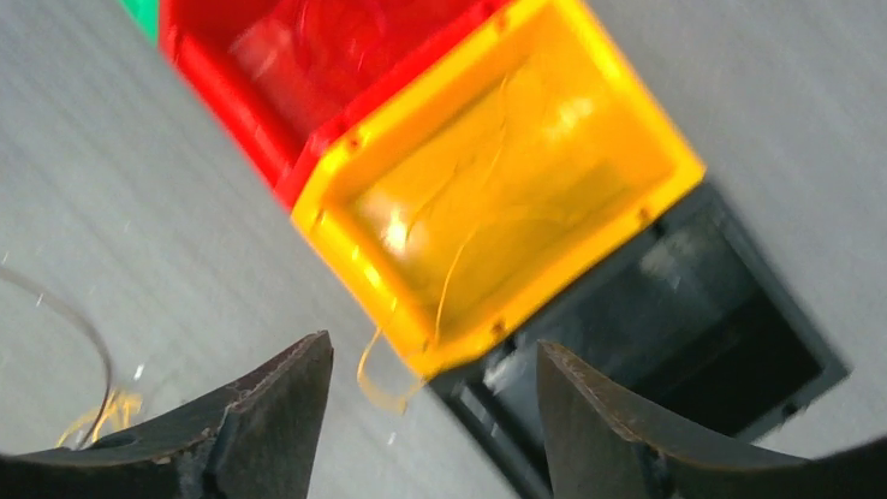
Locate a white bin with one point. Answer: There isn't a white bin in this view.
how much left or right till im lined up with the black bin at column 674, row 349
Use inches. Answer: The sideways correction needed to align the end effector with the black bin at column 674, row 349 is 5.9 inches to the right.
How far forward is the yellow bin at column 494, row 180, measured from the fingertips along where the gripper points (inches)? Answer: Along the tool axis, the yellow bin at column 494, row 180 sits beyond the tool tip by 6.9 inches.
